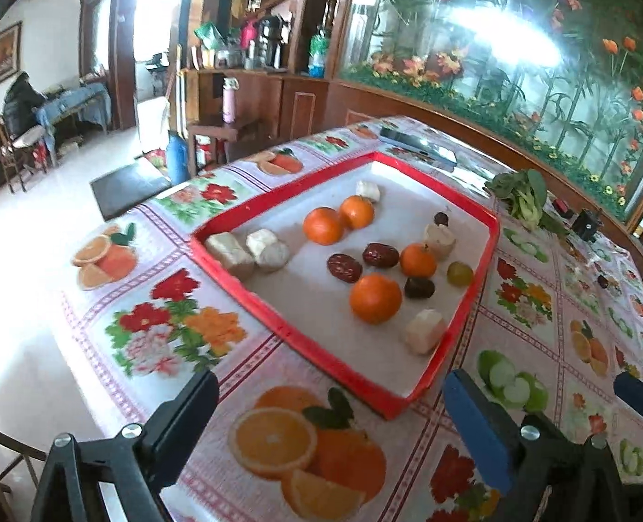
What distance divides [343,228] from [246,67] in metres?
1.62

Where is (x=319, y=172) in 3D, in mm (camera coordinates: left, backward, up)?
(3, -313, 102)

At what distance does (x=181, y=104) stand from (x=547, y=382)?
91.31 inches

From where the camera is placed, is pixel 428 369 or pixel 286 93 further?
pixel 286 93

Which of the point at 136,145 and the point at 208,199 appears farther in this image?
the point at 136,145

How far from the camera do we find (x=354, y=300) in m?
0.19

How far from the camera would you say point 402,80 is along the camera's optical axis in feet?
3.81

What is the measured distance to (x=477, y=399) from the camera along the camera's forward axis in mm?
76

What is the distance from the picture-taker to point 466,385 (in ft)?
0.28

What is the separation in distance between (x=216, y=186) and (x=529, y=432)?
1.089ft

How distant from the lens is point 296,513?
0.10 m

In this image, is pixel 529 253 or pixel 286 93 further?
pixel 286 93

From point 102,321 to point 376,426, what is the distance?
0.680ft

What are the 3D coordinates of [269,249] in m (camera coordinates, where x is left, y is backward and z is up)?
(0.039, -0.211, 0.009)

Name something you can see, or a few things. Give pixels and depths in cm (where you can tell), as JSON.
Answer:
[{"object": "glass mural", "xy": [509, 42]}, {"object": "oranges", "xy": [375, 297], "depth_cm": 18.7}, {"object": "floor", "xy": [20, 231]}, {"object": "doorway", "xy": [153, 15]}, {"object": "red tray", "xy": [333, 365], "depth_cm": 15.1}, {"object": "table", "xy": [541, 355], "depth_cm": 20.0}]

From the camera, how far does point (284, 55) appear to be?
4.422 feet

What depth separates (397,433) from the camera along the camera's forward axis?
0.478 ft

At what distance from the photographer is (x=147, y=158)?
5.936 ft
